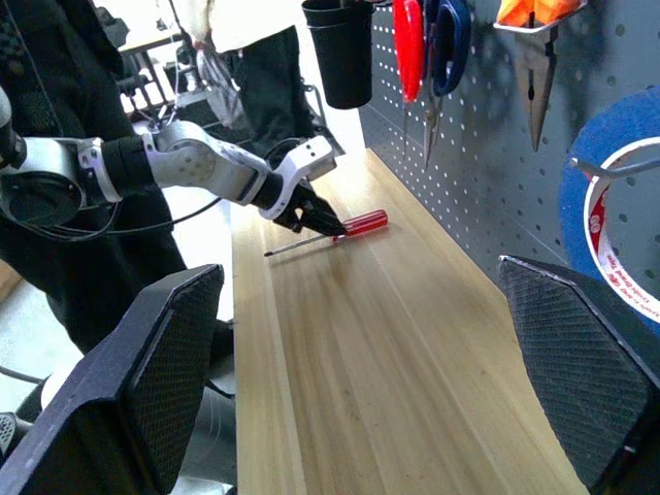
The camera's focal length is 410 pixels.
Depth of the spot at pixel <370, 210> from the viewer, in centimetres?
Estimated at 60.6 centimetres.
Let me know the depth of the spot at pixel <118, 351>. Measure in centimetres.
The spot at pixel <118, 351> sits about 6.4 centimetres away.
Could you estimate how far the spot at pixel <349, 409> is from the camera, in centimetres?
35.6 centimetres.
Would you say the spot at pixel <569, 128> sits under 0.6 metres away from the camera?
Yes.
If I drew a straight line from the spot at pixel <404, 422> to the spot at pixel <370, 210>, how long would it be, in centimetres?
My estimate is 33.7 centimetres.
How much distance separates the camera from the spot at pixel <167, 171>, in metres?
0.412 metres, roughly.
